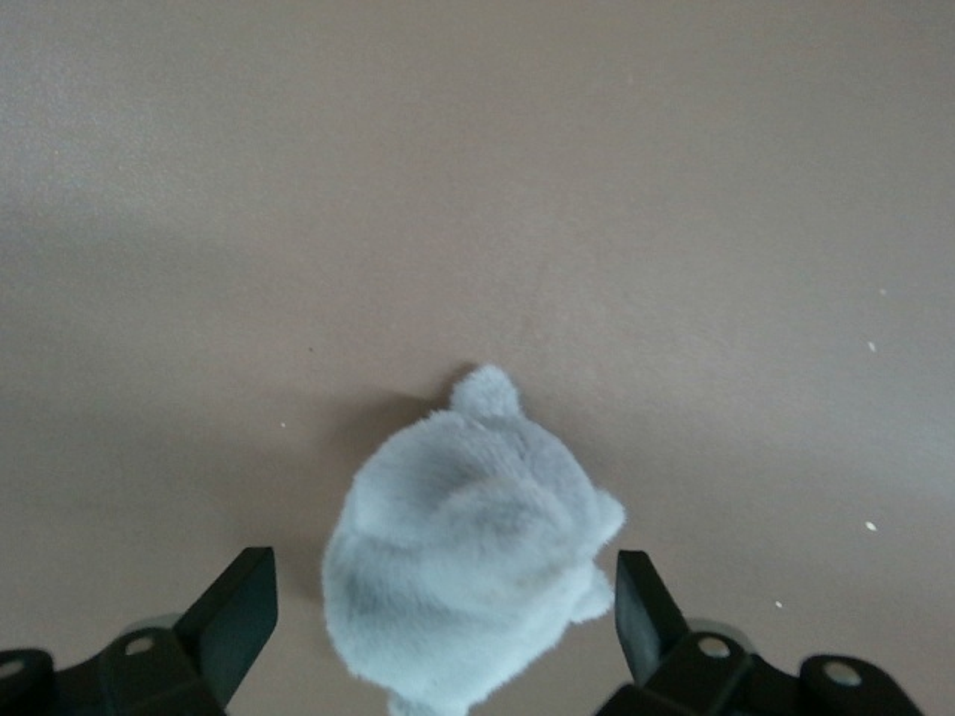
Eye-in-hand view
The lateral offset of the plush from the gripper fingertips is 4 millimeters to the right.
